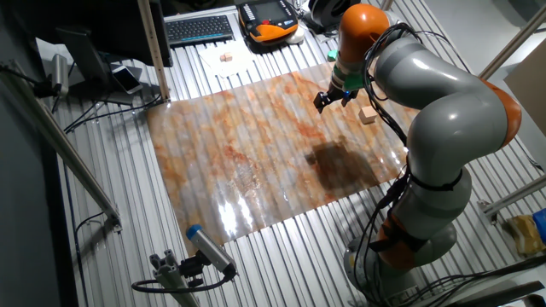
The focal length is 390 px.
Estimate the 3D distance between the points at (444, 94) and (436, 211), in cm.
25.5
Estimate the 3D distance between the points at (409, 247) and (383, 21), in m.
0.56
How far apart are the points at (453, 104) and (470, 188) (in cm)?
21.8
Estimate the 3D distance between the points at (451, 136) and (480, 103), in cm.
8.9
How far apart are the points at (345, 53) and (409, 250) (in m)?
0.53
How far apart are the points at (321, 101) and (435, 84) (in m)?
0.48
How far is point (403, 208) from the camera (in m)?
0.92
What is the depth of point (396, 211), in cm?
94.5
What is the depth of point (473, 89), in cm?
74.9
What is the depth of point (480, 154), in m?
0.73
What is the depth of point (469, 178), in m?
0.82
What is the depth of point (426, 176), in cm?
78.3
